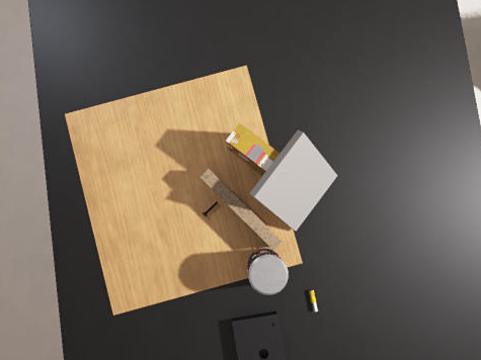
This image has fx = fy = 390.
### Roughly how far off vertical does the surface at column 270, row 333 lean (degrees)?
90 deg

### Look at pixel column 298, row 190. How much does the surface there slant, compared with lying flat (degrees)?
47 deg

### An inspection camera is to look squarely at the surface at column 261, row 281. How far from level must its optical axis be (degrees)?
90 deg

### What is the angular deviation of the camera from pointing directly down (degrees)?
3 deg

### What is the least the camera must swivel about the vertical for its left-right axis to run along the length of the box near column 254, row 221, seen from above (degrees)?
45 deg

